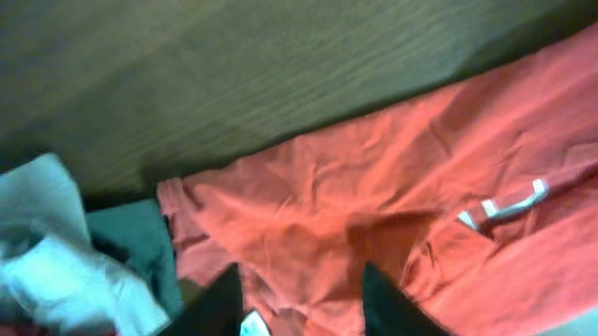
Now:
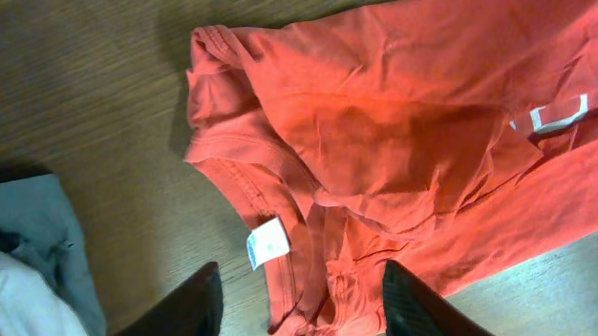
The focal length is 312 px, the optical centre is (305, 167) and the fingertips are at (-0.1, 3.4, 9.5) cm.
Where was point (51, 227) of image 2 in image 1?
[151, 246]
